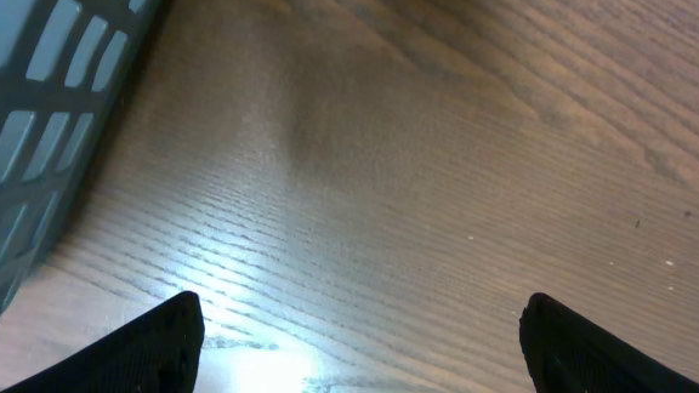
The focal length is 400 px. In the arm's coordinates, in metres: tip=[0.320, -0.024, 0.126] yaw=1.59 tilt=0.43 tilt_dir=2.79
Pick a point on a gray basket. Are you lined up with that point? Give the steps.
Gray basket: at (61, 10)
Going straight down, the gripper lands at: (318, 220)
Error right in the image ≈ -0.081 m
Error up in the image ≈ 0.080 m
Image right, in the arm's axes = (cos(yaw), sin(yaw)) = (cos(1.59), sin(1.59)) = (-0.019, 1.000)
Image up, in the arm's axes = (-sin(yaw), cos(yaw)) = (-1.000, -0.019)
Move = error right · image right + error up · image up = -0.081 · (-0.019, 1.000) + 0.080 · (-1.000, -0.019) = (-0.078, -0.083) m
New position = tip + move = (0.320, -0.024) + (-0.078, -0.083) = (0.242, -0.107) m
Distance to move = √((-0.078)² + (-0.083)²) = 0.114 m
Lined up (within 0.02 m)? 0.114 ≥ 0.02, so no
